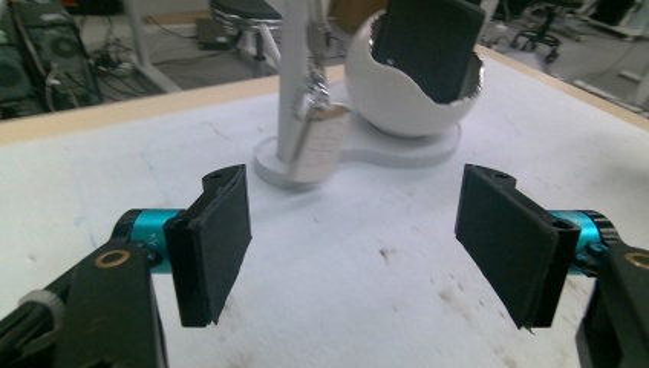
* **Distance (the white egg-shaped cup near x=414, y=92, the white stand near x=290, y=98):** 4 inches
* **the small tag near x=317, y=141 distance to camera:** 10 inches
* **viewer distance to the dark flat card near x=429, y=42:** 12 inches
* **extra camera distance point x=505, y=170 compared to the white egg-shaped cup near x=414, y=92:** 3 inches
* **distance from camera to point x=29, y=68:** 44 inches
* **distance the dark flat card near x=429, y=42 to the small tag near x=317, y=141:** 6 inches
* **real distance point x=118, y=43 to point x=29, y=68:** 32 inches
